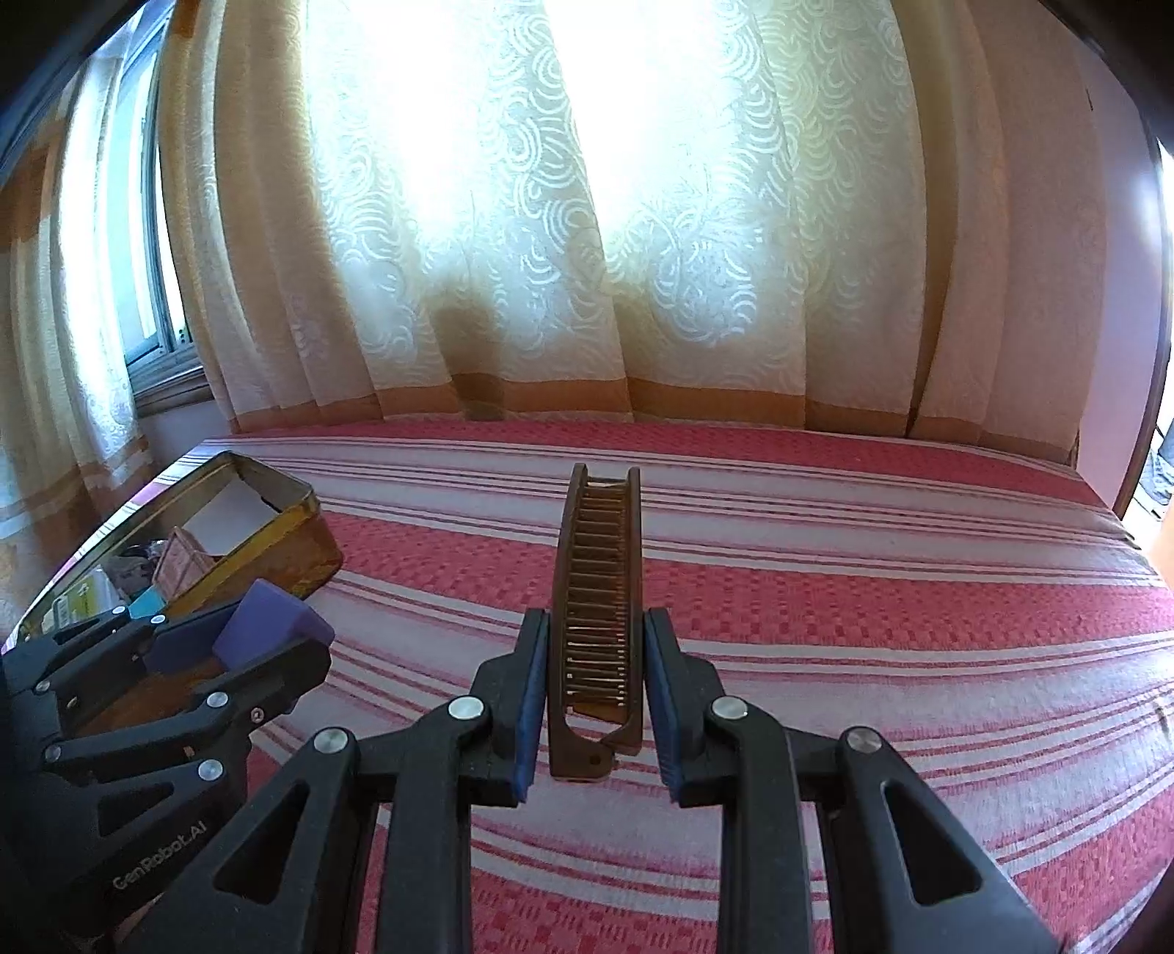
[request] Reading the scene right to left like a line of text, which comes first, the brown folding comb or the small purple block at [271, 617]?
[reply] the brown folding comb
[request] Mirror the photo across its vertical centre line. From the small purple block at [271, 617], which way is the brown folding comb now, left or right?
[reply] left
